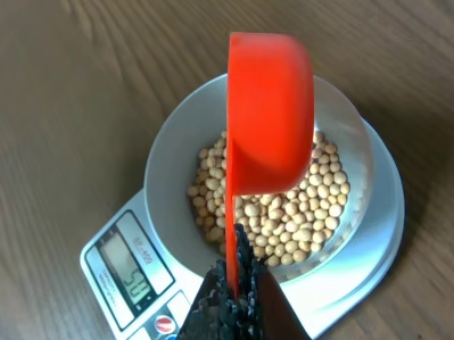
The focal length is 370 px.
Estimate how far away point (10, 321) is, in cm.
30.4
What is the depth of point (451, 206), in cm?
22.6
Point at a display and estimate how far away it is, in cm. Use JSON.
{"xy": [116, 254], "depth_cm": 27.1}
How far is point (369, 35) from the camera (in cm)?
28.4
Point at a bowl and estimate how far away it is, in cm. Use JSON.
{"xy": [192, 127], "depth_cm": 22.4}
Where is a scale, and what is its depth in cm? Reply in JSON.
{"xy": [145, 287], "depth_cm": 25.5}
